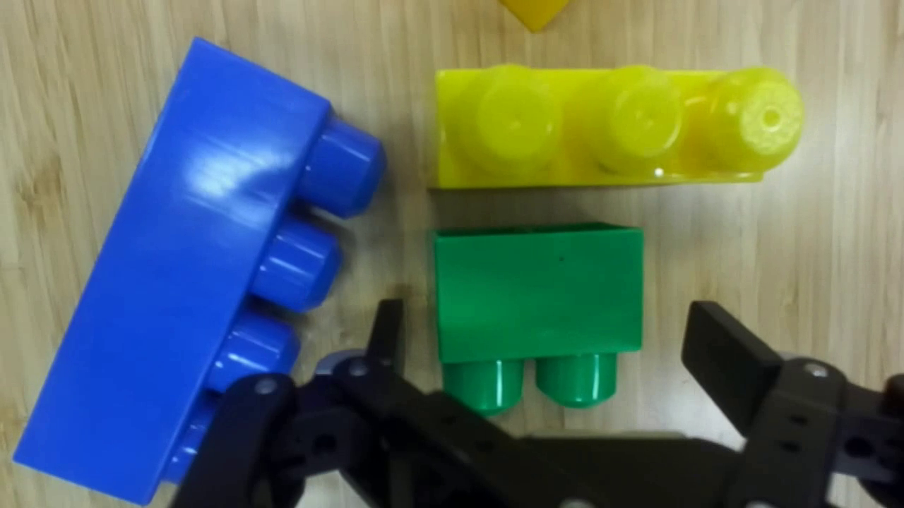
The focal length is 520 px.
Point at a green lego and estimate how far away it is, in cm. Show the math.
Pixel: (538, 284)
Edge pixels: (437, 324), (641, 314)
Size in pixels = √((641 − 437)² + (324 − 314)²) = 204 px
Real size ≈ 6.0 cm
Depth = focal length × real size ÷ size in pixels = 520 × 6.0 ÷ 204 = 15.3 cm
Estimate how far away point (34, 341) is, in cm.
17.0
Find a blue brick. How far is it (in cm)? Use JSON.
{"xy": [252, 149], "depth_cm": 13.8}
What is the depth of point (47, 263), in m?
0.17
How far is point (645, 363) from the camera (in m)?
0.19
